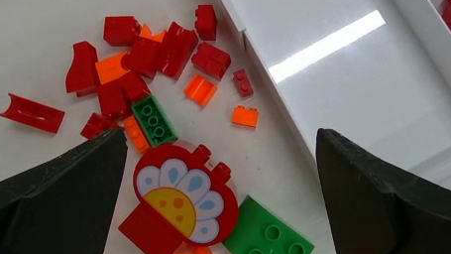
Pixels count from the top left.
Which half of the frame is the worse place to drop a tool that must not touch the part of the white tray at pixel [361, 59], right or left? right
To hide the part of the white tray at pixel [361, 59], which half of the photo should you cover, the left or right? right
